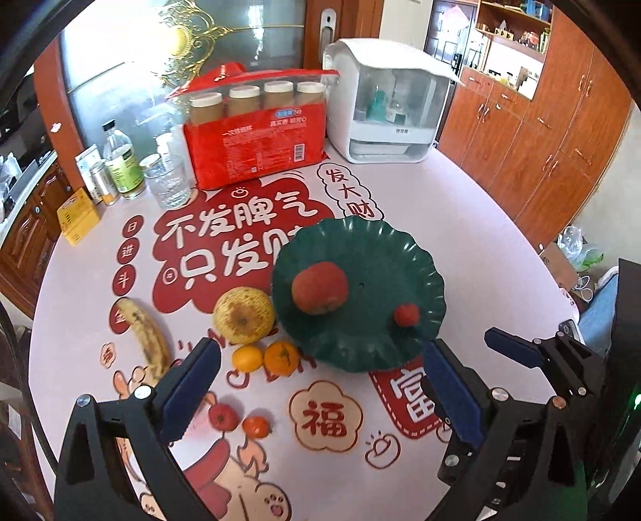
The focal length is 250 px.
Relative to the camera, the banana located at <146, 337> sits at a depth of 24cm.
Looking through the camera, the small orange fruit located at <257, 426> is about 21cm away.
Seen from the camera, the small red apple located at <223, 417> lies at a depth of 21cm.
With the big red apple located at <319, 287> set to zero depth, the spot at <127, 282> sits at 5cm.
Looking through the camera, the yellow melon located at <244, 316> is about 25cm away.
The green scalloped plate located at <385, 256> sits 37cm from the camera.
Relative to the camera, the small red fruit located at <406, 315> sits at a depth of 29cm.
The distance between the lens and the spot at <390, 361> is 26cm.
